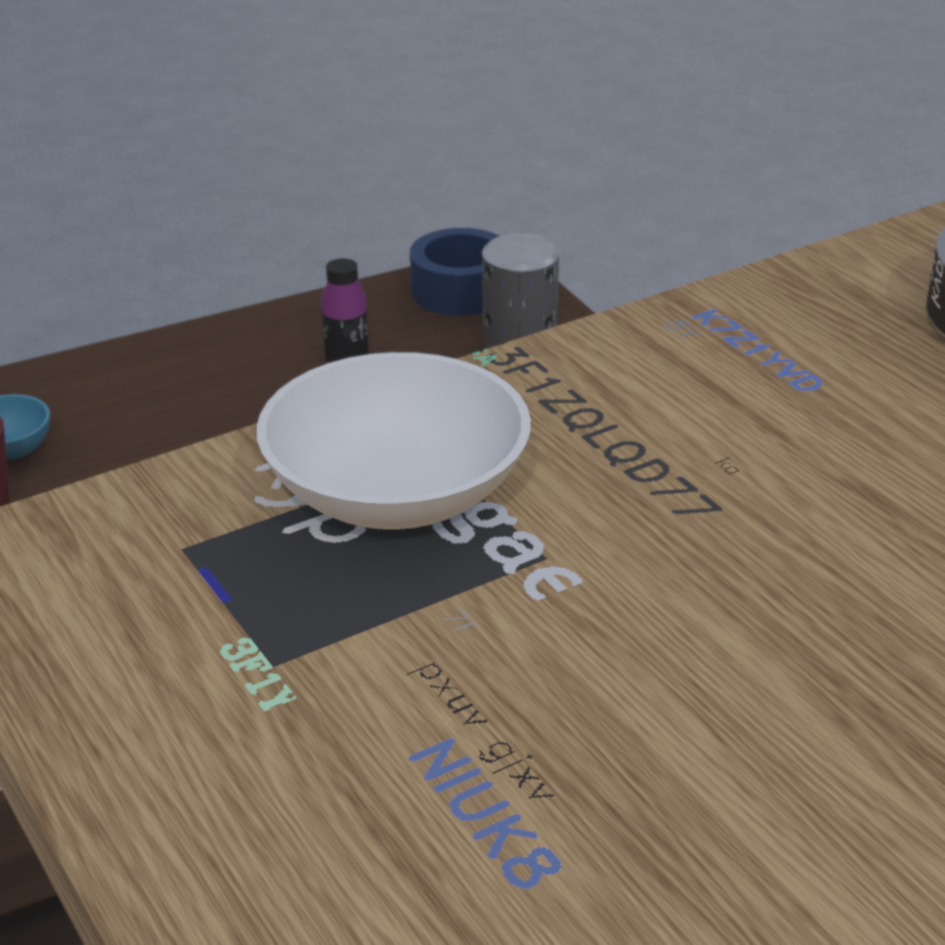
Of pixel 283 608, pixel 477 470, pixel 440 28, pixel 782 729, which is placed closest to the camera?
pixel 782 729

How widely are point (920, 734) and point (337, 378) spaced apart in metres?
0.23

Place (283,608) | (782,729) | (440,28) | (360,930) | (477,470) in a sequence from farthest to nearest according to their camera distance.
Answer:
(440,28)
(477,470)
(283,608)
(782,729)
(360,930)

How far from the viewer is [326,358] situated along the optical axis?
163.0cm

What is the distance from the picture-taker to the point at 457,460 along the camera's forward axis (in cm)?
57.6

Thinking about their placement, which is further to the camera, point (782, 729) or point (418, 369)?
point (418, 369)

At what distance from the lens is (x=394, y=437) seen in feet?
1.93

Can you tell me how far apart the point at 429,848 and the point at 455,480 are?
160 millimetres

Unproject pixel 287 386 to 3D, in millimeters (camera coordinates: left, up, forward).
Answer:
(63, 29, 573)

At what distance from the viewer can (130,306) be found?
8.562 feet

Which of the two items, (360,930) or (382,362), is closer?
(360,930)

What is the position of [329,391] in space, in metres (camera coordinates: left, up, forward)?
(0.050, 0.028, 0.584)

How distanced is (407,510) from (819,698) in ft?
0.45

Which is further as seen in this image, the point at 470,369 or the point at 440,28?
the point at 440,28

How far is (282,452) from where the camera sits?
1.833ft

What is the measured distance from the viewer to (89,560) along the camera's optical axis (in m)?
0.54

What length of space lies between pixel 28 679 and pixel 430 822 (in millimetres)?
132

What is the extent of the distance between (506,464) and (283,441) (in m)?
0.08

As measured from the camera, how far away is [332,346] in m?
1.61

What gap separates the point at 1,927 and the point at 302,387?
1204 millimetres

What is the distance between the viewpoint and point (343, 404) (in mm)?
586

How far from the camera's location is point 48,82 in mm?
3362

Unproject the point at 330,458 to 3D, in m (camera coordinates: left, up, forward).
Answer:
(0.049, 0.005, 0.576)
